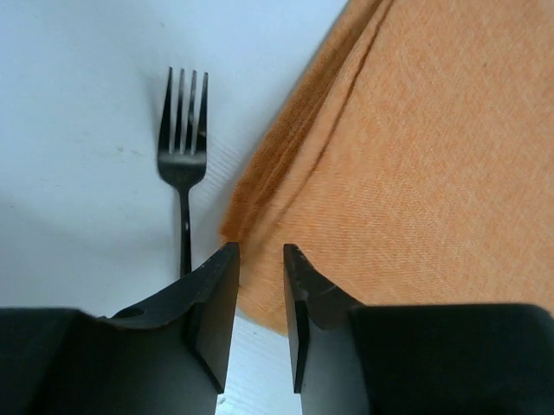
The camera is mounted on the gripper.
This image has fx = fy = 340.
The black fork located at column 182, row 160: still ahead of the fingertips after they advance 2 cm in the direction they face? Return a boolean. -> True
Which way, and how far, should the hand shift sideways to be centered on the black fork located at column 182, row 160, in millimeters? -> 47 mm left
